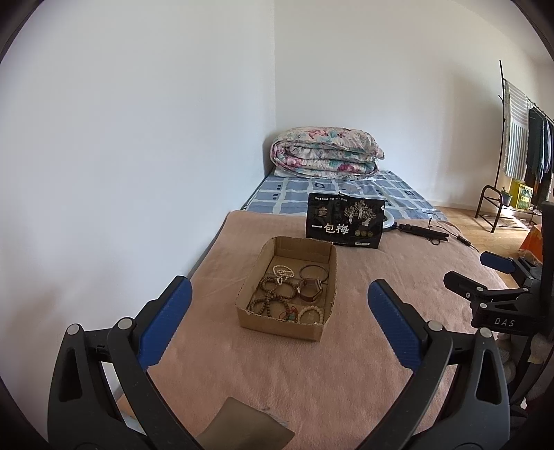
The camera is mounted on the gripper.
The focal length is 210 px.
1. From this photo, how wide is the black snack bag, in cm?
Roughly 14.4 cm.
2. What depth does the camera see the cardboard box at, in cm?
Roughly 55.9 cm.
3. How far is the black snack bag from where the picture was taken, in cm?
Roughly 60.9 cm.
